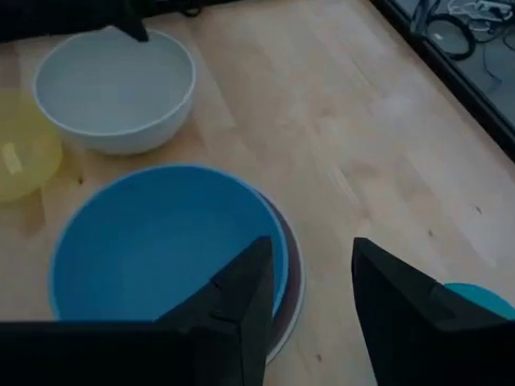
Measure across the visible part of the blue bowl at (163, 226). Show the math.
Physical size ≈ 15.0 cm
Edges: (56, 248), (284, 236)
Apparent size = √((284 − 56)² + (248 − 236)²) = 228 px
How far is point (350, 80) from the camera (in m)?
0.476
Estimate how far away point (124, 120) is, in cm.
40.3
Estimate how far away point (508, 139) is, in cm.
43.3
